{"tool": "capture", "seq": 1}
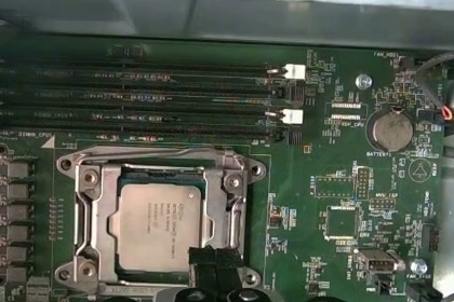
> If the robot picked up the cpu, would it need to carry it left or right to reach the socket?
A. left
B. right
A
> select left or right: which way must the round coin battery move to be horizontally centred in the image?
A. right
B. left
B
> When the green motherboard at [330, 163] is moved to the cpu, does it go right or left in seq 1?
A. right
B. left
B
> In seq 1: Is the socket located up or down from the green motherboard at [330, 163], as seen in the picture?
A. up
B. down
B
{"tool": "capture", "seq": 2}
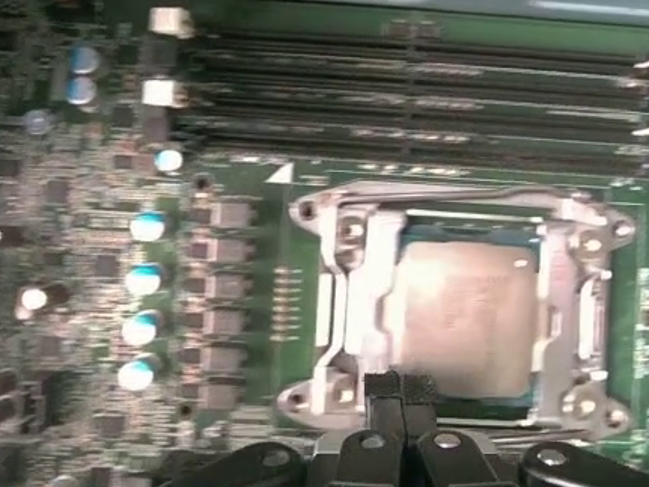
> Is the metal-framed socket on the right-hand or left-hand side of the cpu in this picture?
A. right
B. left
B
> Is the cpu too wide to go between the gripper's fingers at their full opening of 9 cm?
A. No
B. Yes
A
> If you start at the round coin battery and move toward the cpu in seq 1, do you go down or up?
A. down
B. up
A
